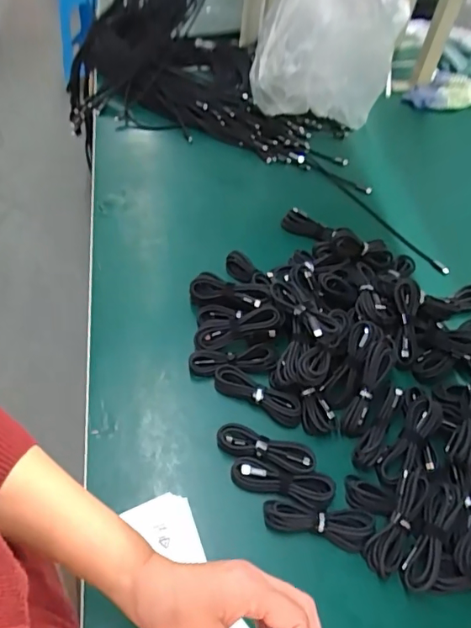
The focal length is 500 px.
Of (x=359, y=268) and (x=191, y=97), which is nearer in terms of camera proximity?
(x=359, y=268)

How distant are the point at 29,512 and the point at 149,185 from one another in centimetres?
61.7

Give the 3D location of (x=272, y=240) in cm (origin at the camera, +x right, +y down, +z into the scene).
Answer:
(5.8, -11.5, 79.7)

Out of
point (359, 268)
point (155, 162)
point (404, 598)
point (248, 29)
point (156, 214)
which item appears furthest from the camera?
point (248, 29)

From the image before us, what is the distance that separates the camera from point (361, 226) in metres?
0.813

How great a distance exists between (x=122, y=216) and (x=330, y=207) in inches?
13.15

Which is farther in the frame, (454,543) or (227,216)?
(227,216)

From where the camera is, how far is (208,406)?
0.606m

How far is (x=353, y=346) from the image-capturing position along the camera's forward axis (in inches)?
24.34

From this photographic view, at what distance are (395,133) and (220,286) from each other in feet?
1.745

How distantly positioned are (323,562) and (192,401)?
0.757 feet

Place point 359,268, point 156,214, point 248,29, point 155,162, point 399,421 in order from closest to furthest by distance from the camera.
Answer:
point 399,421 → point 359,268 → point 156,214 → point 155,162 → point 248,29

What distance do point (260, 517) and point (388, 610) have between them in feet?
0.488

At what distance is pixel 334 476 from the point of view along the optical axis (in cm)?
57.2

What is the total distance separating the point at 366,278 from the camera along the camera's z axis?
698 millimetres

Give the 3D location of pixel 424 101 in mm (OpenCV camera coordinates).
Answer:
(381, -430, 1060)

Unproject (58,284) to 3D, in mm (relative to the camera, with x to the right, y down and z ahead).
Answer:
(-700, -115, 1945)

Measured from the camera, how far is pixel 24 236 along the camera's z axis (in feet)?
6.389

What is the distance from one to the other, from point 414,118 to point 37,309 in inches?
61.22

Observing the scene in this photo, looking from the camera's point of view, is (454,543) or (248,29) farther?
(248,29)

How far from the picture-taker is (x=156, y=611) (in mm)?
312

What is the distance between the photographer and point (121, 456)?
0.558 meters

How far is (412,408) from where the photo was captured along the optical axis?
599mm
